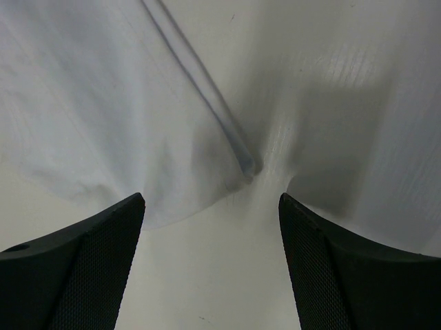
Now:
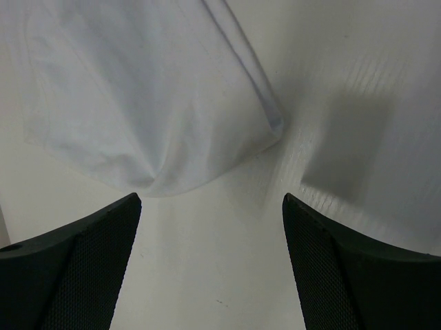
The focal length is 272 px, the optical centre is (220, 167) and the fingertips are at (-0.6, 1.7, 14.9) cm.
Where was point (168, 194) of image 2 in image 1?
[146, 228]
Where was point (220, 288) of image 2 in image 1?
[201, 306]
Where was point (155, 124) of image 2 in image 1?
[130, 159]
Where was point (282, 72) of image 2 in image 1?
[246, 102]
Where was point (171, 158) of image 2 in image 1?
[148, 193]
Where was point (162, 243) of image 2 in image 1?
[143, 270]
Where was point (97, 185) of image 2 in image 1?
[77, 213]
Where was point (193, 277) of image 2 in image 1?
[174, 298]
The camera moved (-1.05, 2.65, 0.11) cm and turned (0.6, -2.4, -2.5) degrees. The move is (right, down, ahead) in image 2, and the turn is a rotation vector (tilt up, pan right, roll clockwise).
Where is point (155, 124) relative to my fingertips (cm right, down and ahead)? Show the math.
In image 1: (130, 159)
Lens distortion: small
With the camera's turn undone = (130, 159) rotated by (-0.6, 2.4, 2.5) degrees = (143, 158)
Parallax in y = 158 - 124 = 34 px
Pixels from centre = 158 - 167 = -9 px
Depth = (focal length * move down - pixels from centre * move ahead) / parallax = (272 * 2.65 - (-9) * 0.11) / 34 = (720.8 - (-0.99)) / 34 = 721.79 / 34 = 21.2 cm
Right of the camera = (x - centre x) * depth / focal length = (155 - 220) * 21.2 / 272 = -5.1 cm
Down from the camera = (y - centre y) * depth / focal length = (124 - 167) * 21.2 / 272 = -3.4 cm
Offset = (right, down, depth) - fingertips = (-5.1, -3.4, 21.2) - (-0.6, 1.7, 14.9) = (-4.5, -5.1, 6.3) cm
Would the fingertips close on that exact spot? no
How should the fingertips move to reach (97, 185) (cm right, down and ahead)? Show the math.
In image 1: (77, 213)
Lens distortion: small
With the camera's turn undone = (77, 213) rotated by (-0.6, 2.4, 2.5) degrees = (89, 209)
Parallax in y = 209 - 185 = 24 px
Pixels from centre = 209 - 167 = 42 px
Depth = (focal length * move down - pixels from centre * move ahead) / parallax = (272 * 2.65 - 42 * 0.11) / 24 = (720.8 - 4.62) / 24 = 716.18 / 24 = 29.8 cm
Right of the camera = (x - centre x) * depth / focal length = (97 - 220) * 29.8 / 272 = -13.5 cm
Down from the camera = (y - centre y) * depth / focal length = (185 - 167) * 29.8 / 272 = 2.0 cm
Offset = (right, down, depth) - fingertips = (-13.5, 2.0, 29.8) - (-0.6, 1.7, 14.9) = (-12.9, 0.3, 14.9) cm
Would the fingertips close on that exact spot? no
